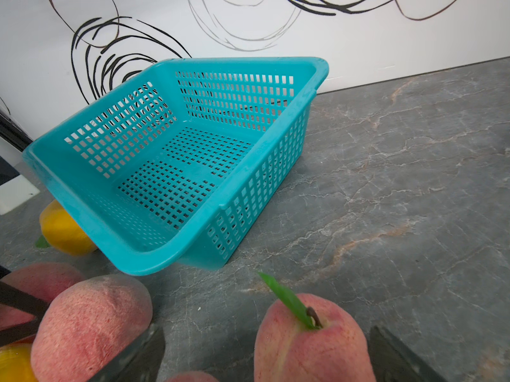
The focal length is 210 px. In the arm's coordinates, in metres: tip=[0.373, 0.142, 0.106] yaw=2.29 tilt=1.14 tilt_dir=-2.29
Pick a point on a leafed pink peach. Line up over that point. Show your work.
Leafed pink peach: at (312, 344)
Going straight down, the gripper lands at: (287, 325)
Offset right in the image ≈ 0.014 m
Offset up in the image ≈ -0.008 m
Image right, in the arm's axes = (cos(yaw), sin(yaw)) = (cos(2.29), sin(2.29)) = (-0.659, 0.752)
Image up, in the arm's axes = (-sin(yaw), cos(yaw)) = (-0.752, -0.659)
Move = offset right · image right + offset up · image up = 0.014 · (-0.659, 0.752) + (-0.008) · (-0.752, -0.659) = (-0.003, 0.016) m
New position = tip + move = (0.373, 0.142) + (-0.003, 0.016) = (0.370, 0.158) m
Distance to move = √((-0.003)² + 0.016²) = 0.016 m
Lined up before moving (within 0.02 m)? 0.016 < 0.02, so yes
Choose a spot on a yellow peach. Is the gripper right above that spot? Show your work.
Yellow peach: at (63, 231)
Going straight down, the gripper lands at: (287, 325)
Offset right in the image ≈ -0.266 m
Offset up in the image ≈ 0.099 m
Image right, in the arm's axes = (cos(yaw), sin(yaw)) = (cos(2.29), sin(2.29)) = (-0.659, 0.752)
Image up, in the arm's axes = (-sin(yaw), cos(yaw)) = (-0.752, -0.659)
Move = offset right · image right + offset up · image up = -0.266 · (-0.659, 0.752) + 0.099 · (-0.752, -0.659) = (0.101, -0.265) m
New position = tip + move = (0.373, 0.142) + (0.101, -0.265) = (0.474, -0.123) m
Distance to move = √(0.101² + (-0.265)²) = 0.284 m
Lined up (within 0.02 m)? 0.284 ≥ 0.02, so no
